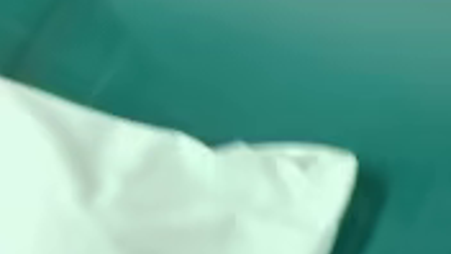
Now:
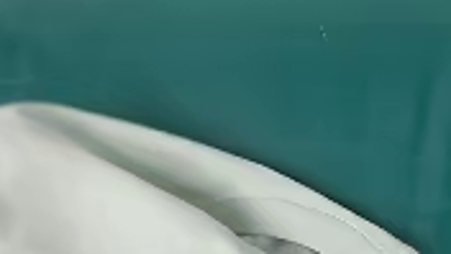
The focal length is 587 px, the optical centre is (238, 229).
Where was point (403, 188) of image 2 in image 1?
out of view
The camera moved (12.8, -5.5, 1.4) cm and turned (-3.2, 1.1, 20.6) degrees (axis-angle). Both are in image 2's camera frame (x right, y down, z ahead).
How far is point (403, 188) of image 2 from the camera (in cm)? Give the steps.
Match in image 1: out of view, so can't triangulate
Estimated depth ≈ 34.3 cm
